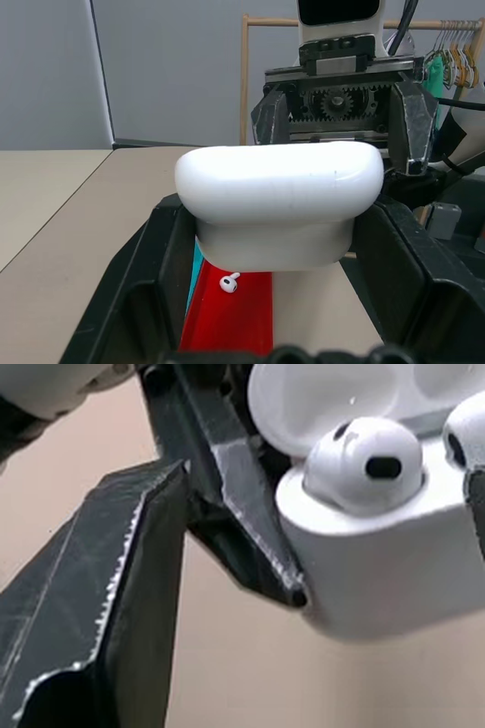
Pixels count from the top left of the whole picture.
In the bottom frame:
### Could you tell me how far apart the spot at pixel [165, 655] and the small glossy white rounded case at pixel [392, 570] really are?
About 4.4 centimetres, straight-line.

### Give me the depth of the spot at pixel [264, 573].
I'd estimate 12.2 centimetres.

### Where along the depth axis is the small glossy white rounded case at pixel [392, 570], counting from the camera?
It's about 11.4 centimetres away.

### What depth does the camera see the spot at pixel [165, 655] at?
About 8.5 centimetres.

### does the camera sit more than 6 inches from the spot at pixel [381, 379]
no

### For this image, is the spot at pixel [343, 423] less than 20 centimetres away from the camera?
yes

